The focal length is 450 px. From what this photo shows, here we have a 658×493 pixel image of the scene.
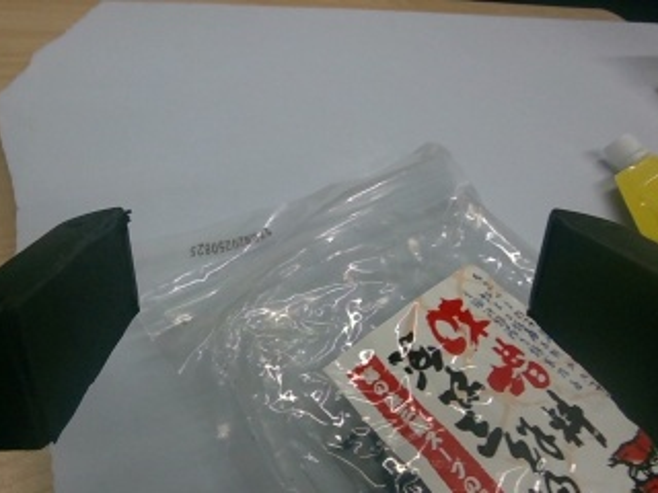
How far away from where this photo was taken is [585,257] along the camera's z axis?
8.3 cm

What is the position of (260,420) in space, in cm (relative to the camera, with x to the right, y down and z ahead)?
(-2.4, 6.0, 15.4)

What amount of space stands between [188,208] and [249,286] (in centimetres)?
5.0

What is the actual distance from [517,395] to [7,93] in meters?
0.27

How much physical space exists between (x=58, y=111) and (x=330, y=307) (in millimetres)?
170

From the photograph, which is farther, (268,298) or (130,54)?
(130,54)

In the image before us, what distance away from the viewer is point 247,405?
155mm

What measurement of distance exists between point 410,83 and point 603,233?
0.28 meters

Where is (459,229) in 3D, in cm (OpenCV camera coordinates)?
(7.1, -1.0, 24.8)

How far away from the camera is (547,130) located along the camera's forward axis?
352 mm

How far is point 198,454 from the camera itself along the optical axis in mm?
141

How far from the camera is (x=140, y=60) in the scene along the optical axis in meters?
0.27

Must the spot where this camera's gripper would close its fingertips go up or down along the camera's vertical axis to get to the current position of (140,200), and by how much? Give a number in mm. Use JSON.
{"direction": "up", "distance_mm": 23}

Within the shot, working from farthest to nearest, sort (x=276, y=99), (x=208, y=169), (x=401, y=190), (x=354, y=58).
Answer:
(x=354, y=58) > (x=276, y=99) > (x=401, y=190) > (x=208, y=169)

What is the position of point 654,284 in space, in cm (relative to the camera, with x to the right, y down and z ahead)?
(4.9, 0.6, 7.0)

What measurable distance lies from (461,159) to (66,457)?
26.1cm

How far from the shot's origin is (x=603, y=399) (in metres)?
0.17

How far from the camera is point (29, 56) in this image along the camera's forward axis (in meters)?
0.26

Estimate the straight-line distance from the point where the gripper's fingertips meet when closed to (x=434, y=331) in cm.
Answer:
7.9

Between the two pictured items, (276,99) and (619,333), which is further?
(276,99)

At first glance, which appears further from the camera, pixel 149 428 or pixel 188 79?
pixel 188 79

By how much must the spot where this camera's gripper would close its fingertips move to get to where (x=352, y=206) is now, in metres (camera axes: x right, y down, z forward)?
(0.009, -0.023, 0.124)

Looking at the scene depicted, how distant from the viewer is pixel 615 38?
0.55m

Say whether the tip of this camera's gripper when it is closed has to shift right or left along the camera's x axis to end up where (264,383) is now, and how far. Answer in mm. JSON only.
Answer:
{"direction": "left", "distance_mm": 27}

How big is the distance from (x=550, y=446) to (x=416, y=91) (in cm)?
25.6

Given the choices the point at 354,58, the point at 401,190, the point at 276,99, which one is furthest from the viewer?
the point at 354,58

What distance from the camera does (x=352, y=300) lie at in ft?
0.65
